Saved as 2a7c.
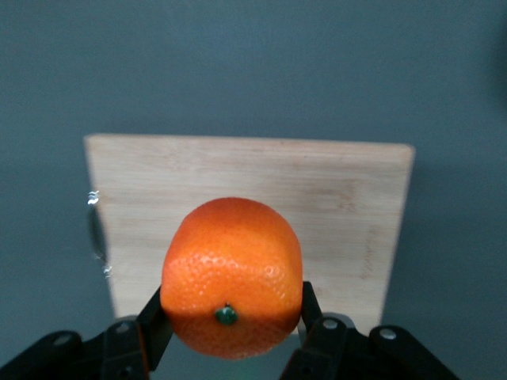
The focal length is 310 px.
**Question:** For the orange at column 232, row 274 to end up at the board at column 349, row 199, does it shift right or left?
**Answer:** right

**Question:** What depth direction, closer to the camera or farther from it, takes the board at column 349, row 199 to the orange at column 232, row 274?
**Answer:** closer

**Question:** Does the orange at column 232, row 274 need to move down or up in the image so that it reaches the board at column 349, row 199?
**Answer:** up

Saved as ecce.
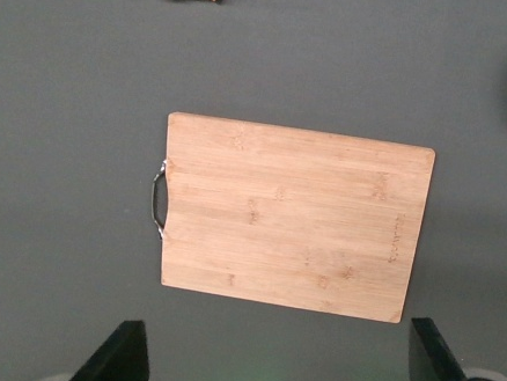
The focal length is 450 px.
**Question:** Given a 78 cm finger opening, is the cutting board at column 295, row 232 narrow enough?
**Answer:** yes

